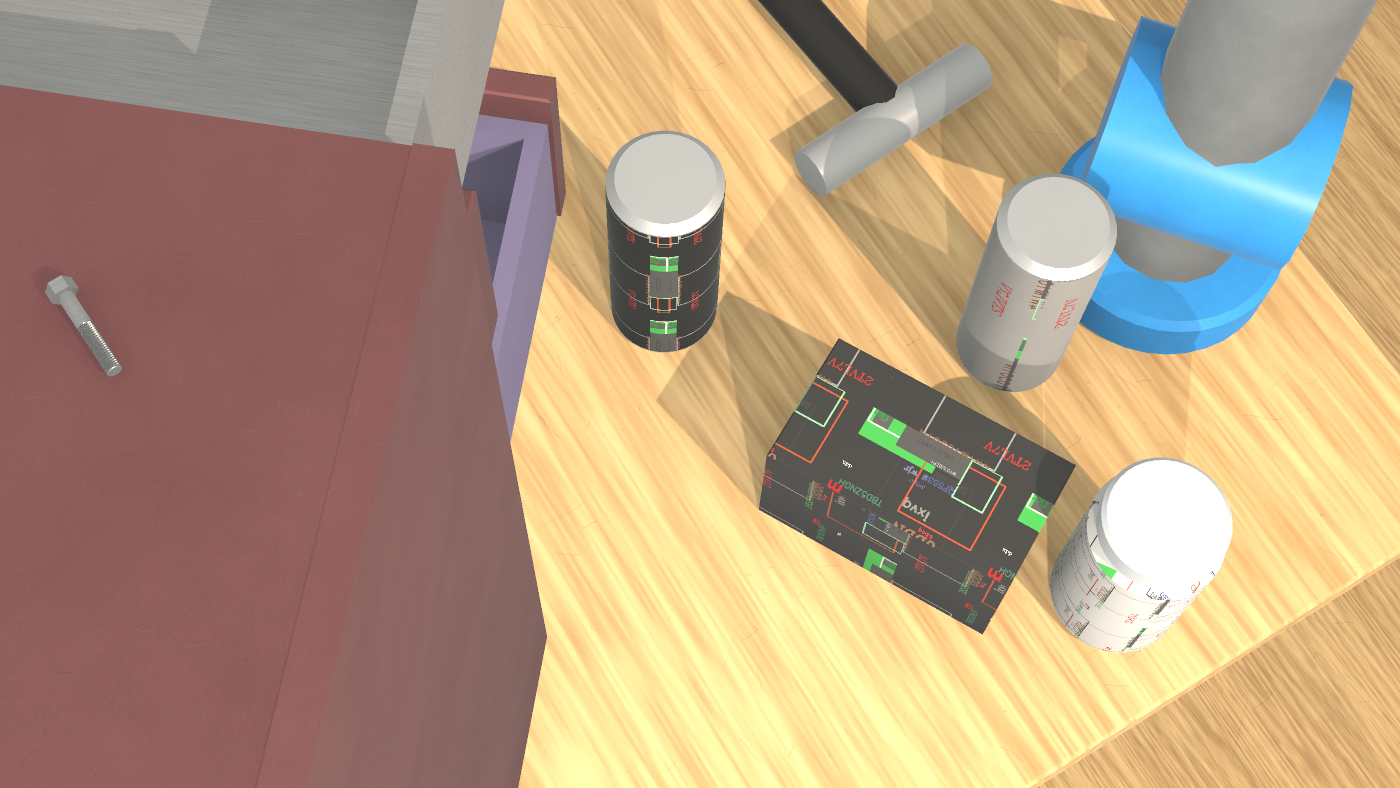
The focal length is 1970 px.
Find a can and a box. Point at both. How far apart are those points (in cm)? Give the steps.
Can: at (1034, 280), depth ≈ 85.9 cm
Box: at (911, 485), depth ≈ 87.4 cm
Difference across the image ≈ 10.4 cm
Depth difference = 87.4 − 85.9 = 1.5 cm
Straight-line distance = √(difference across the image² + depth difference²) = √(10.4² + 1.5²) = 10.5 cm
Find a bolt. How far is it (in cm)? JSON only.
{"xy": [68, 300], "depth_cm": 47.5}
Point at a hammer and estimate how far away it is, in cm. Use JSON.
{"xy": [871, 94], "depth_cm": 101.0}
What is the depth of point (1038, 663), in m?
0.922
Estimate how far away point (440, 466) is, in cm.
54.9
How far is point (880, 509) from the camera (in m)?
0.869
